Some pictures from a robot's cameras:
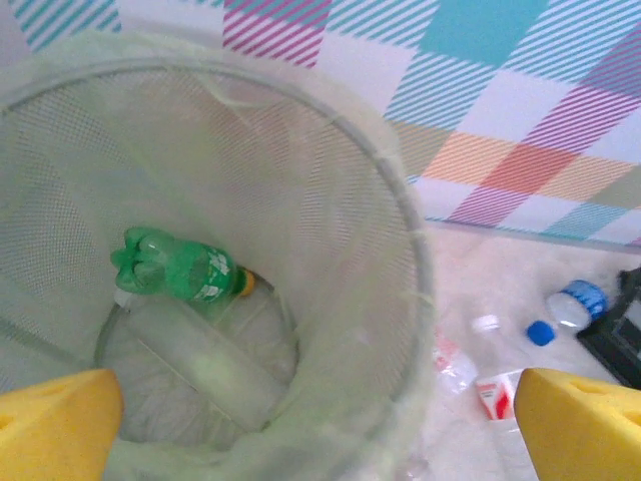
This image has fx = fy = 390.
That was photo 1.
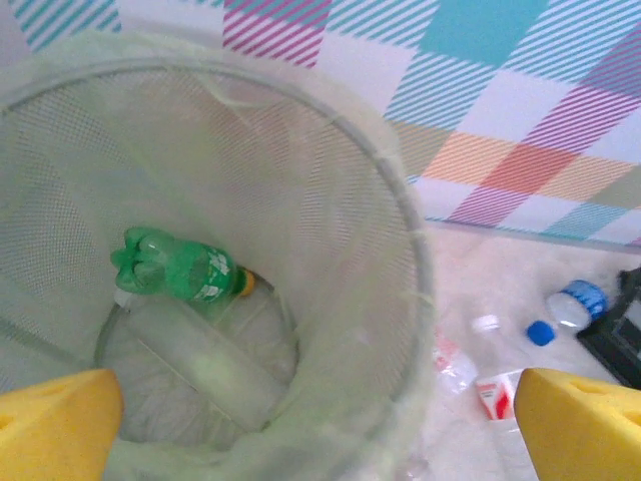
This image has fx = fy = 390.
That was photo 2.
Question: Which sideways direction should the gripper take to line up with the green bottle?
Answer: Left.

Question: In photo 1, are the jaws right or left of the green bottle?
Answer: Right.

